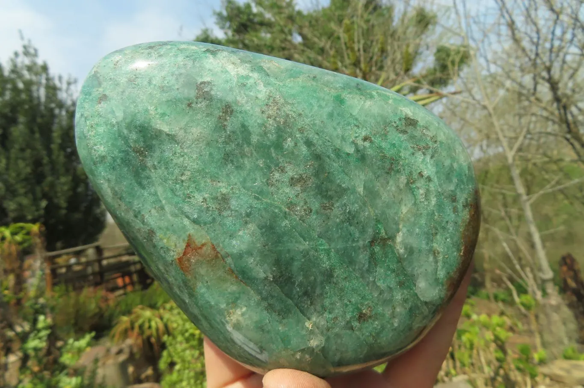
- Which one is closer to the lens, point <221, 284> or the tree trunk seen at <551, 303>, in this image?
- Point <221, 284>.
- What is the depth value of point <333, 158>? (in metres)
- About 2.231 m from the camera.
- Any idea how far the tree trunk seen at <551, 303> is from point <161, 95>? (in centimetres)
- It's about 444.3 cm.
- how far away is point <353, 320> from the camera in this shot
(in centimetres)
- That's 219.4 cm.
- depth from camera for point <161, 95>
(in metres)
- Around 2.184 m.
